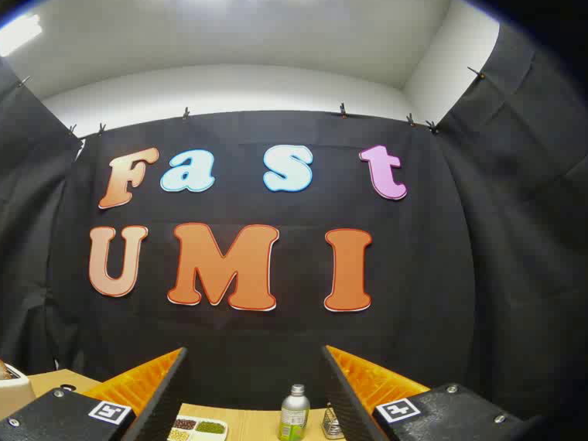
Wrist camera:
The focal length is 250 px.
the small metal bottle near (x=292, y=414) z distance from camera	37 cm.
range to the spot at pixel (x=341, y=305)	76 cm.
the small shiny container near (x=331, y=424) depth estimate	38 cm.
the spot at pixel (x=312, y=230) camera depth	87 cm.
